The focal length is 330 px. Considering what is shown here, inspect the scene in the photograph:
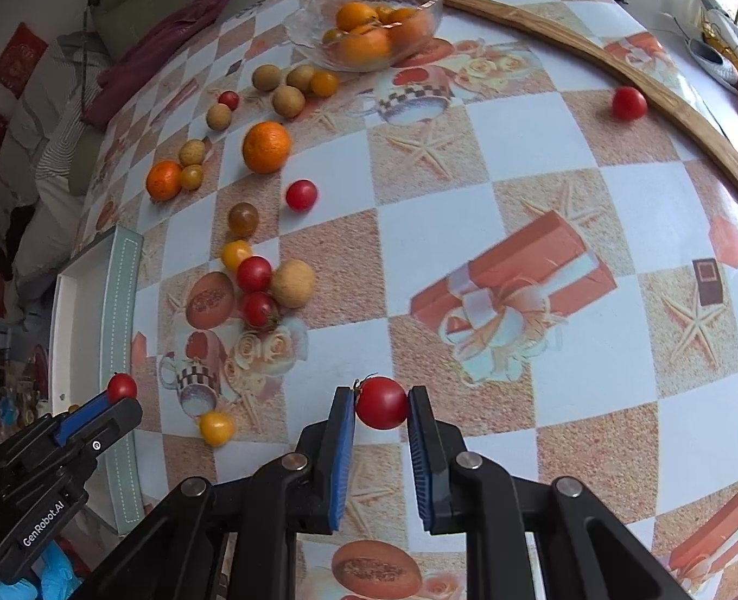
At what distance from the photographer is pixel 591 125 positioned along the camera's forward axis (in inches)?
5.78

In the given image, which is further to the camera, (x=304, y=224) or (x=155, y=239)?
(x=155, y=239)

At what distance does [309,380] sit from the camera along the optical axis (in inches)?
6.94

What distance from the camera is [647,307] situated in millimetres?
120

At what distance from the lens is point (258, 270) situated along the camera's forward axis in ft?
0.604

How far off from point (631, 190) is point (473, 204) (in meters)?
0.093

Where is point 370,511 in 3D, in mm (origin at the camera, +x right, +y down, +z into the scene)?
(0, 110, 148)

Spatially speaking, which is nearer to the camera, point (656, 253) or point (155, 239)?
point (656, 253)

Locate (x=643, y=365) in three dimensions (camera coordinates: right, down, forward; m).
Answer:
(0.129, 0.029, 0.116)

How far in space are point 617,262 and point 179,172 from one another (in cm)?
33.3

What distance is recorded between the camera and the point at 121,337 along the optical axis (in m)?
0.238

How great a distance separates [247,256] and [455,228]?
0.125 metres

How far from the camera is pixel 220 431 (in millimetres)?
179

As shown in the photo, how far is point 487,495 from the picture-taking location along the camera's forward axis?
62 mm

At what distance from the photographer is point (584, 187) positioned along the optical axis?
143 mm

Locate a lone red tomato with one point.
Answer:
[629,103]

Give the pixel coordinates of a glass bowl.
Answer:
[366,4]

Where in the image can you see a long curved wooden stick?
[658, 84]

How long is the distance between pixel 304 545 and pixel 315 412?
86 mm

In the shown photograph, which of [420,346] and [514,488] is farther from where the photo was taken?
[420,346]
